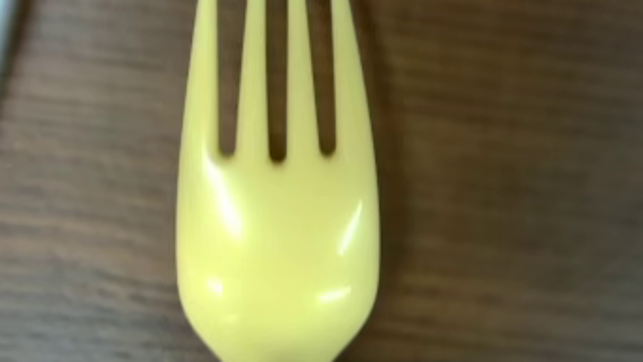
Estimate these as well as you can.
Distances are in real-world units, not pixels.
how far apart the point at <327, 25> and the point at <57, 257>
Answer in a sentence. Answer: I'd say 5.5 cm.
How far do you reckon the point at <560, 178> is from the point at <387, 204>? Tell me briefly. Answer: 2.6 cm or so.
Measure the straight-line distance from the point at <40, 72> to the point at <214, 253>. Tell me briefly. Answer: Looks like 3.7 cm.
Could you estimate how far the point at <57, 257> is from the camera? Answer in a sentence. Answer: The point at <57, 257> sits about 9.5 cm away.
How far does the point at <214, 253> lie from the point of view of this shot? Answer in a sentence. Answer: Its depth is about 8.3 cm.
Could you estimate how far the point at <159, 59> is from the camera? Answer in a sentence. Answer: It's roughly 8.8 cm from the lens.
